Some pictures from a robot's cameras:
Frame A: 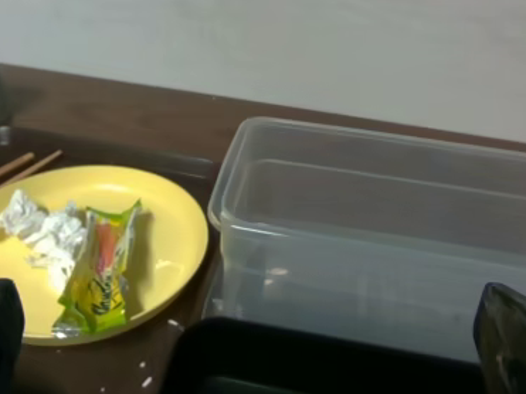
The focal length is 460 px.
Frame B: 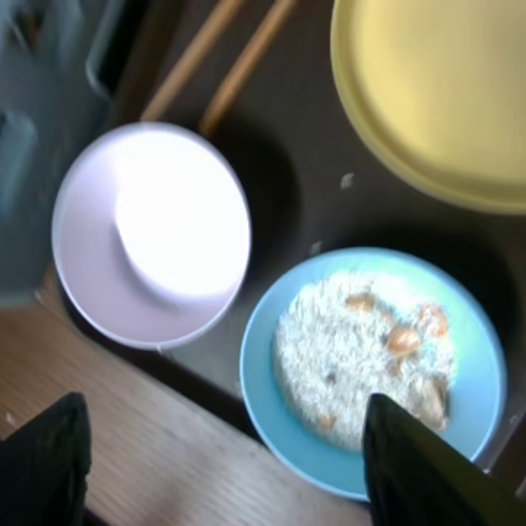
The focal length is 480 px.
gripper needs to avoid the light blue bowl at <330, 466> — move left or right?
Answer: left
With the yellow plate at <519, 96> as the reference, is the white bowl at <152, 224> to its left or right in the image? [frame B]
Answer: left
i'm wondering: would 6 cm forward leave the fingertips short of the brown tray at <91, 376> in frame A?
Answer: yes
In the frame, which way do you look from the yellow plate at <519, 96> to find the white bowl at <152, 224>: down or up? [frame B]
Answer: down
